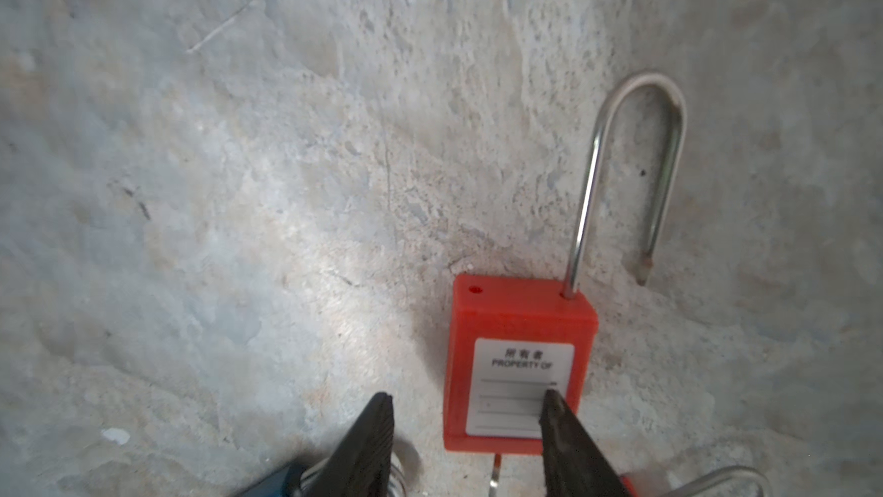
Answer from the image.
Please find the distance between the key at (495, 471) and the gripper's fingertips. 55 mm away.
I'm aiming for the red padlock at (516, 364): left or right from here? right
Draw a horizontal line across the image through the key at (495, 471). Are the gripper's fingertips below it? No.
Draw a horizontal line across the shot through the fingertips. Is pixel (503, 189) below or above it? Pixel (503, 189) appears above the fingertips in the shot.
